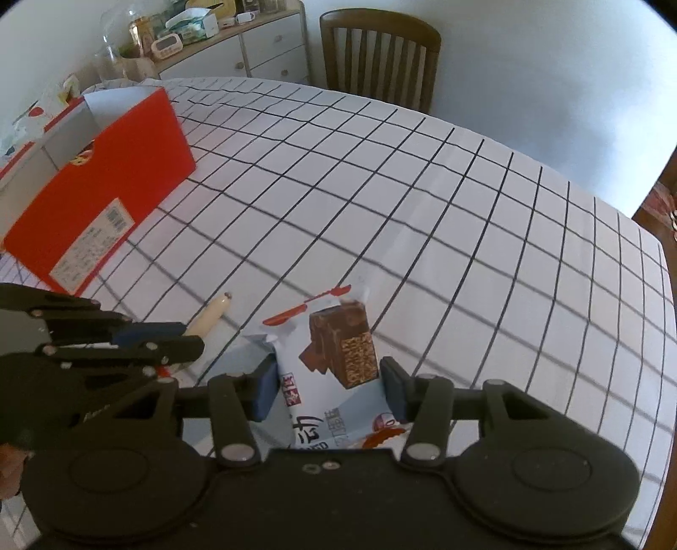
- distance from camera to the spot at (x=296, y=302)?
- 216 mm
- Is the spot at (x=341, y=226) further back in the scene than the spot at (x=203, y=59)?
- no
- Find which of the spot at (x=251, y=90) and the spot at (x=107, y=361) lies farther from the camera.
- the spot at (x=251, y=90)
- the camera and the spot at (x=296, y=147) less than 100 mm apart?
- no
